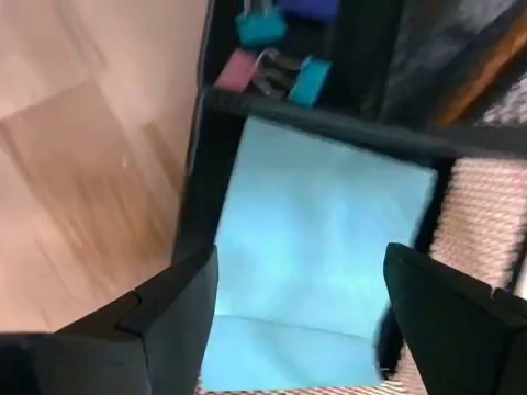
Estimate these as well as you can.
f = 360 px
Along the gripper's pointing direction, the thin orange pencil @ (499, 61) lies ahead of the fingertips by 2.1 inches.
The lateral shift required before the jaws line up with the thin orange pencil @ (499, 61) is 3.1 inches right.
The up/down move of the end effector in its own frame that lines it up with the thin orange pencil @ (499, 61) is 2.3 inches up.
